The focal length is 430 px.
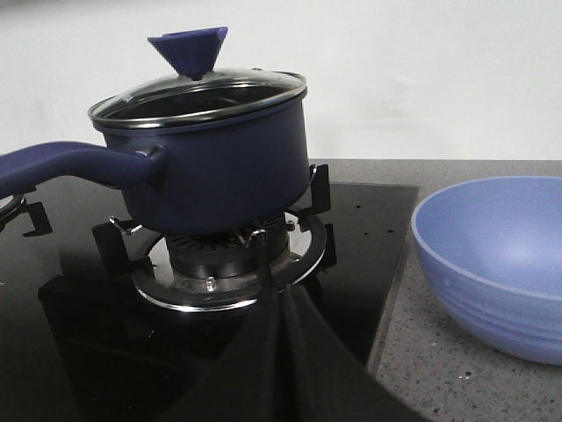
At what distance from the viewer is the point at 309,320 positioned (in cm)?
9.3

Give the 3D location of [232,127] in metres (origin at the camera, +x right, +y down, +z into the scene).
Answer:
(-0.034, -0.049, 0.283)

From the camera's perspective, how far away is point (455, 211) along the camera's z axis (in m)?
0.31

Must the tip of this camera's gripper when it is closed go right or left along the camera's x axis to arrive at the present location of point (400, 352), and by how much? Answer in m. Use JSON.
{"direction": "right", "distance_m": 0.074}

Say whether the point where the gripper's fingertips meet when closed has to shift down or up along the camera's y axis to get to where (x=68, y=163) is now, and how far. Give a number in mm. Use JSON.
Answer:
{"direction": "up", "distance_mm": 51}

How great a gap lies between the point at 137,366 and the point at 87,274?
15.4 centimetres

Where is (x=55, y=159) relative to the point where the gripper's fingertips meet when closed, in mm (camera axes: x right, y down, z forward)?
(-114, -53, 98)

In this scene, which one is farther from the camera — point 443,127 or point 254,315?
point 443,127

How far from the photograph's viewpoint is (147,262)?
0.38 m

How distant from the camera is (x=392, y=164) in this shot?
0.58m

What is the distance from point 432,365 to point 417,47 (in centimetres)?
40.5

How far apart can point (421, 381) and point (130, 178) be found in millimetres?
210

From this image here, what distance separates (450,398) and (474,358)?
0.118ft

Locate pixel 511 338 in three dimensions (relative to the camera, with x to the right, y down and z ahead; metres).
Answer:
(0.120, 0.072, 0.230)

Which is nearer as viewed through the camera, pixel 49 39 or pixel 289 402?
pixel 289 402

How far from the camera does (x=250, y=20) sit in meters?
0.59

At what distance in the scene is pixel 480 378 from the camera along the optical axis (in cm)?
25.1

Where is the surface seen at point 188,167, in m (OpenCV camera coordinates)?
(-0.064, -0.023, 0.288)

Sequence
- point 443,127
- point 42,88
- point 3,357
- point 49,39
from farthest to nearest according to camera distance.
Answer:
point 42,88, point 49,39, point 443,127, point 3,357

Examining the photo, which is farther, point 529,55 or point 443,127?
point 443,127

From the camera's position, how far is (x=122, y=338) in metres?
0.31

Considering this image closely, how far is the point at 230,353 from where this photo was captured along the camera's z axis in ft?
0.27

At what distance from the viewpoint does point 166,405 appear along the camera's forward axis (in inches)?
10.03

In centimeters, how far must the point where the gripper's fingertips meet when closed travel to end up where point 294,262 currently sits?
24.7

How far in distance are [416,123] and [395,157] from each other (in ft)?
0.18

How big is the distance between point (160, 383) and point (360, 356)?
0.415ft

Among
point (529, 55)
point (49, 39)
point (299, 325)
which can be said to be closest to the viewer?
point (299, 325)
